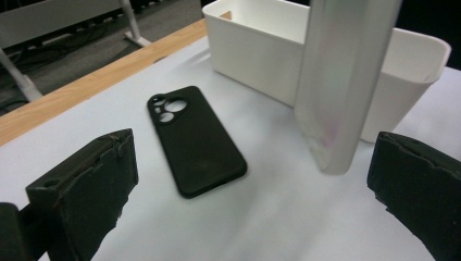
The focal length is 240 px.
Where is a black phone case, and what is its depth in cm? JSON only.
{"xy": [207, 163], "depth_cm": 25.5}
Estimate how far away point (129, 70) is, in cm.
43.1
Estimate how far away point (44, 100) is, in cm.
37.9
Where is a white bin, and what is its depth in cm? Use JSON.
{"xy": [257, 39], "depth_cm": 28.2}
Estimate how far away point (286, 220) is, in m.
0.222
